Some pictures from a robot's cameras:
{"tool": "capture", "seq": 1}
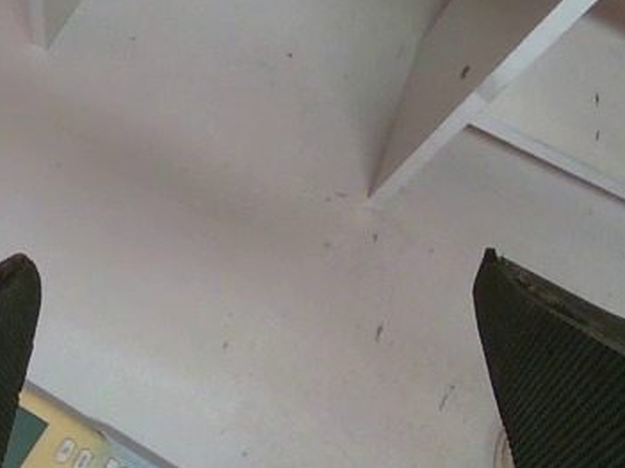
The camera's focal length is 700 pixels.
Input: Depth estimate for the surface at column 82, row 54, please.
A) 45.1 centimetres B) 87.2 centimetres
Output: A
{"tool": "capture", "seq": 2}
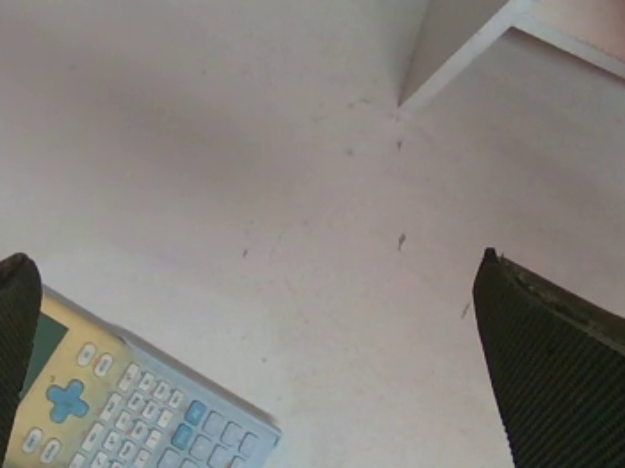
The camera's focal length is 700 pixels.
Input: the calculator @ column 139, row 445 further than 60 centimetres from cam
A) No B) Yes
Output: A
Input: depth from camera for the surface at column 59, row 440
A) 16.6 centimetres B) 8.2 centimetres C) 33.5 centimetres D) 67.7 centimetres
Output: C
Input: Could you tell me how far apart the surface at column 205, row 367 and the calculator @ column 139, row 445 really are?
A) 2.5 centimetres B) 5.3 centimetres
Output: B
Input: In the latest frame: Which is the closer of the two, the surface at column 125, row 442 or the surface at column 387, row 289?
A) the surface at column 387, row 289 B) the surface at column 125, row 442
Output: B
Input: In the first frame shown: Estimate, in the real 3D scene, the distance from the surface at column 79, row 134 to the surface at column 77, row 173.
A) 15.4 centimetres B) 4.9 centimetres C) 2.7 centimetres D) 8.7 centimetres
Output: C
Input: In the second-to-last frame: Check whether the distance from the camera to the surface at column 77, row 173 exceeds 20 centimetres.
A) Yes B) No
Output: A
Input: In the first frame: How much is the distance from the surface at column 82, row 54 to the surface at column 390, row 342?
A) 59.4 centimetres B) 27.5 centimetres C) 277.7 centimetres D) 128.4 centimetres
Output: B
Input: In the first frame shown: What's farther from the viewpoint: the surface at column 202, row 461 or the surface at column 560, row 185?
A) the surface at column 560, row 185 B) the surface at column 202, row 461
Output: A
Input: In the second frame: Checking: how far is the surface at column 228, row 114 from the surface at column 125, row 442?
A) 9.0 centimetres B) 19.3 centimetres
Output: B
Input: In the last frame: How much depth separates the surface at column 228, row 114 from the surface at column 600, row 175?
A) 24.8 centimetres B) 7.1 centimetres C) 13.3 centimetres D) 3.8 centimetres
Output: B
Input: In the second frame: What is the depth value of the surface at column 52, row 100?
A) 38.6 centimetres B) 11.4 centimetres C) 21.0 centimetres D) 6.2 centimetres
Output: A
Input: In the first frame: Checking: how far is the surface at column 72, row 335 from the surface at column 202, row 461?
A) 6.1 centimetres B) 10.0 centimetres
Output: B
